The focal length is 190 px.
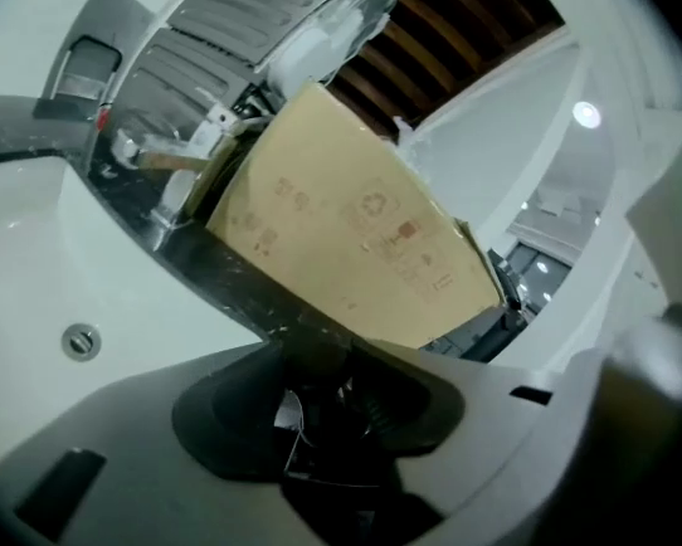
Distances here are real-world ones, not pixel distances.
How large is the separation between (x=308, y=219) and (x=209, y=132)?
17.0 cm

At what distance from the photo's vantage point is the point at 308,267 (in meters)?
0.297

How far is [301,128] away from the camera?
0.195 metres

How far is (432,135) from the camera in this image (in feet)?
4.279

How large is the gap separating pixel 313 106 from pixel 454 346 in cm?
112.5

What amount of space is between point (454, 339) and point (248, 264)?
0.993 m

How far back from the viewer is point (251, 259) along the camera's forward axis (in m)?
0.290

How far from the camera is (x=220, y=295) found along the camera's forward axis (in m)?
0.200

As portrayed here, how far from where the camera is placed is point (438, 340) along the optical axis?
85.7 centimetres

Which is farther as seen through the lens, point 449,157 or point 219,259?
point 449,157

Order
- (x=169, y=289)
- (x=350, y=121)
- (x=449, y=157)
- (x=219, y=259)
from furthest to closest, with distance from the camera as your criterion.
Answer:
1. (x=449, y=157)
2. (x=219, y=259)
3. (x=350, y=121)
4. (x=169, y=289)

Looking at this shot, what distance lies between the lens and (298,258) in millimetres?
288

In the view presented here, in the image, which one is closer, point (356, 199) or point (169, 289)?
point (169, 289)

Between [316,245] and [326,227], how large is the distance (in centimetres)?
3.4

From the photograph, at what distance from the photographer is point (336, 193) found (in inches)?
9.27

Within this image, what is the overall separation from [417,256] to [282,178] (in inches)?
8.89

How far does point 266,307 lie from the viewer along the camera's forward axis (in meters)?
0.247

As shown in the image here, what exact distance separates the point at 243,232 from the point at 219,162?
111mm

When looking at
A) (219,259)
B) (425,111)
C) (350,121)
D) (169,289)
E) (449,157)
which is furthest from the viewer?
(425,111)

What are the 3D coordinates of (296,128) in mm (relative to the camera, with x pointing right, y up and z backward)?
(-53, 182, -195)

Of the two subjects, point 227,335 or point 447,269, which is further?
point 447,269

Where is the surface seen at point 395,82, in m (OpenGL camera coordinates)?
(0.506, 1.522, -1.088)

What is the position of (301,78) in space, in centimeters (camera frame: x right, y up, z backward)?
(-11.4, 64.9, -43.4)
